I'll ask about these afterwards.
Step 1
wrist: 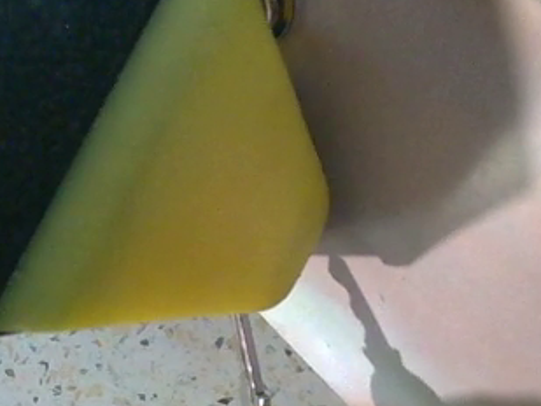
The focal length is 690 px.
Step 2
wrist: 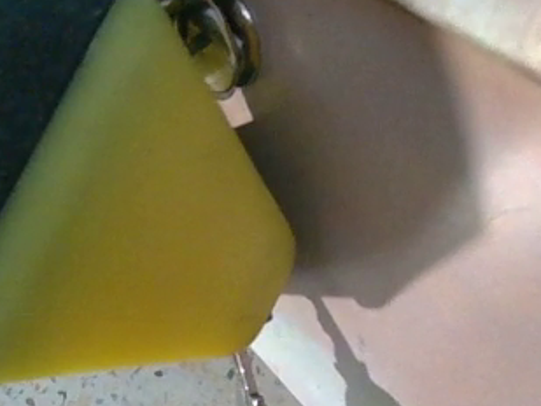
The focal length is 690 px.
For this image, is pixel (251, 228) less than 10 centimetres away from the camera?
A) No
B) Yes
B) Yes
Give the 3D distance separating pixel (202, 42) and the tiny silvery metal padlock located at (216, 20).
0.4 centimetres
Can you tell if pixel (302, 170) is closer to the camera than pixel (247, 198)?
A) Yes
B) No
B) No
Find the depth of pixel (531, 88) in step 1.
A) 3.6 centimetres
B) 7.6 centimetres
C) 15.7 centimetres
B) 7.6 centimetres
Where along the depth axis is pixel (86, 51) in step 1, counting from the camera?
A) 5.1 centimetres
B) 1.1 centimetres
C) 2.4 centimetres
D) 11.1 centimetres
A) 5.1 centimetres
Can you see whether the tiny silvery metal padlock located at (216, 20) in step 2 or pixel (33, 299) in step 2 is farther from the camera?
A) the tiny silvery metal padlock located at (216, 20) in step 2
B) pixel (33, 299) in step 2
A) the tiny silvery metal padlock located at (216, 20) in step 2
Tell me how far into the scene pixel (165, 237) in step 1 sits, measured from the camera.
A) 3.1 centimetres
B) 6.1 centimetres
B) 6.1 centimetres
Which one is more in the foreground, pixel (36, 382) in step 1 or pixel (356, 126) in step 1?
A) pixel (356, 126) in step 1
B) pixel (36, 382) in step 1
A) pixel (356, 126) in step 1
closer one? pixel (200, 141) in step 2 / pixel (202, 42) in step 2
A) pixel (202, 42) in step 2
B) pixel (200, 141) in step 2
B) pixel (200, 141) in step 2
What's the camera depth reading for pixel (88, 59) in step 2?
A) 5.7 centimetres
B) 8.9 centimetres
A) 5.7 centimetres
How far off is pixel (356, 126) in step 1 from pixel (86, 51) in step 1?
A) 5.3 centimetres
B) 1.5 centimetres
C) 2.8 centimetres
A) 5.3 centimetres
